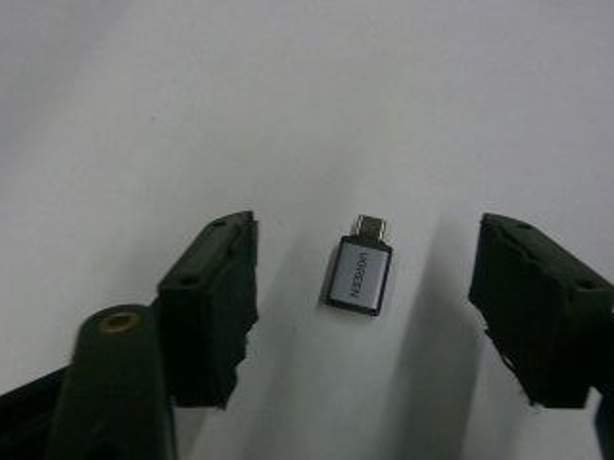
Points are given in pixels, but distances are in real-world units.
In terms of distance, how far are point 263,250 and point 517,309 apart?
0.068 metres

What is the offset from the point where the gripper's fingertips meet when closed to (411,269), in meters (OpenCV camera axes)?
(0.014, 0.009, 0.005)

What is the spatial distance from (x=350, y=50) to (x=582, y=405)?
12.9cm

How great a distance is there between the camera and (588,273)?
6.6cm

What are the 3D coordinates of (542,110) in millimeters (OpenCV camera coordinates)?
(79, -41, 136)

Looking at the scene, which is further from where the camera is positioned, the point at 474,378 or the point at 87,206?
the point at 87,206

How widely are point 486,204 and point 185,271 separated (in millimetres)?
92

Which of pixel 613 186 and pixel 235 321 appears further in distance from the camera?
pixel 613 186

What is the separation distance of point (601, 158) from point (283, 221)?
0.339 feet

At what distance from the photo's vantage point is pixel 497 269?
0.270ft

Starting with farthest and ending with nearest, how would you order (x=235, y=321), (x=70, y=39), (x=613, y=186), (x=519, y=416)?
(x=70, y=39) → (x=613, y=186) → (x=519, y=416) → (x=235, y=321)

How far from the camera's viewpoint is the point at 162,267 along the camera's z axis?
0.391ft

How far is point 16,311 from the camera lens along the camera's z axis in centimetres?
11.6

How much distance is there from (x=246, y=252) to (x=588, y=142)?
0.385ft

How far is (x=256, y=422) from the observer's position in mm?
102

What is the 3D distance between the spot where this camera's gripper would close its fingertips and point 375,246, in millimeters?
4

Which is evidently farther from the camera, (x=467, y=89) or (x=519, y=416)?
(x=467, y=89)

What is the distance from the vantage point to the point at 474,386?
0.103m

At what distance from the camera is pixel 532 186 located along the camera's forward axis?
12.5cm

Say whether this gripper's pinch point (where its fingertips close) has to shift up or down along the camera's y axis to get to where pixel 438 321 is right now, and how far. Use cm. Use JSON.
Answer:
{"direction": "down", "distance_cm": 2.2}

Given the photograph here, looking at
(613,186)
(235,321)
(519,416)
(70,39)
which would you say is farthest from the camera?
(70,39)

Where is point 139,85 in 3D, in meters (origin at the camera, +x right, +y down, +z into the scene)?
(-0.058, -0.050, 0.147)

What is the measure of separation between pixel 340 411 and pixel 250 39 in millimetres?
129

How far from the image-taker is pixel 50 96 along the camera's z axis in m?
0.147

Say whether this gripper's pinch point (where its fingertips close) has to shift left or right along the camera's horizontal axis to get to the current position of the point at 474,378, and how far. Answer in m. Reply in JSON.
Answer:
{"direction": "right", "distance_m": 0.027}

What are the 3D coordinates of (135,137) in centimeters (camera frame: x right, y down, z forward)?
(-5.6, -3.0, 13.8)

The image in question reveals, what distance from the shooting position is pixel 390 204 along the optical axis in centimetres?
12.4
